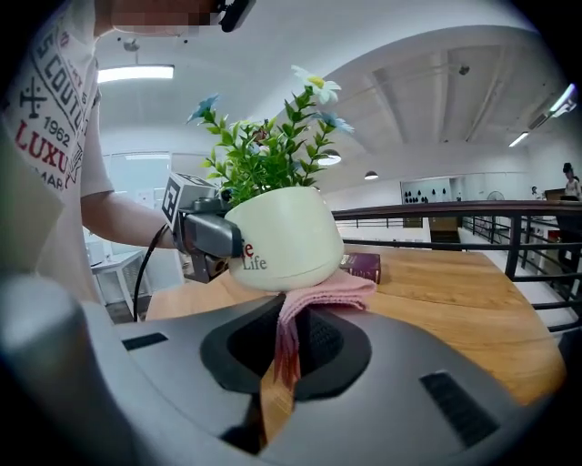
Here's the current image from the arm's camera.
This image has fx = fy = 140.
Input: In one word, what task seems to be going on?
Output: Wiping
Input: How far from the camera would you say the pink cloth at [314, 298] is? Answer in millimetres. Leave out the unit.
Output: 89
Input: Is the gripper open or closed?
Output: The gripper looks closed on the fabric it is holding.
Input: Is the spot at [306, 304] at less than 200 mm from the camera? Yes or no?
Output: Yes.
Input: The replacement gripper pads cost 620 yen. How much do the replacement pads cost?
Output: The replacement gripper pads cost 620 yen.
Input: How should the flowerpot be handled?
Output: Keep it upright and steady it by its sides, without pulling on the flowers or leaves.
